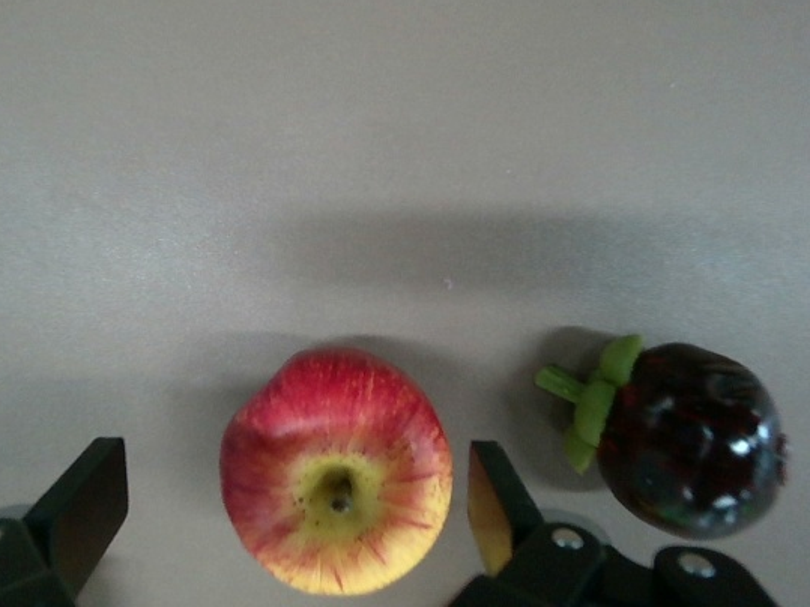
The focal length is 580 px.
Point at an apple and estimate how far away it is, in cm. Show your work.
Pixel: (337, 460)
Edges: (257, 560), (422, 390)
Apparent size = √((422 − 257)² + (560 − 390)²) = 237 px
Physical size ≈ 6.9 cm
Depth = focal length × physical size ÷ apparent size = 580 × 6.9 ÷ 237 = 16.9 cm
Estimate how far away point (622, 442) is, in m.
0.186
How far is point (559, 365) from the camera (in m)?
0.226
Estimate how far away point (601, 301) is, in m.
0.226
